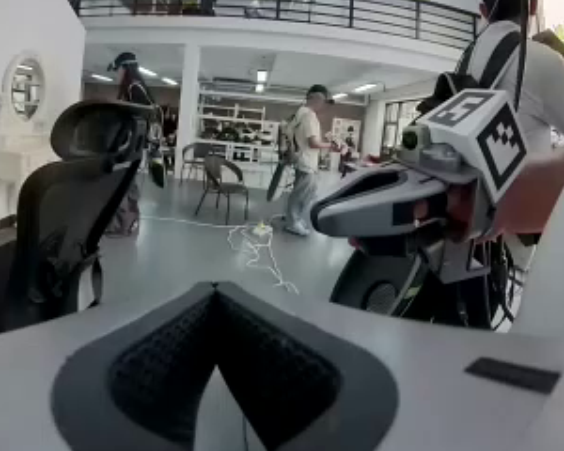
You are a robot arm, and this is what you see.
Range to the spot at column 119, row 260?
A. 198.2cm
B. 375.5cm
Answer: A. 198.2cm
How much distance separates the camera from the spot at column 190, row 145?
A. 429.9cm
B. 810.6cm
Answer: A. 429.9cm
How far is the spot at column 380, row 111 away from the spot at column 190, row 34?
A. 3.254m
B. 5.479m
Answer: B. 5.479m
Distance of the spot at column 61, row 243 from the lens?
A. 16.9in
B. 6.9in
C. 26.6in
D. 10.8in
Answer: C. 26.6in
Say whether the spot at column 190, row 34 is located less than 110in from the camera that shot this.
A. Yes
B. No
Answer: B. No
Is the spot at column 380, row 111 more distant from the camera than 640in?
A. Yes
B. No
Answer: B. No
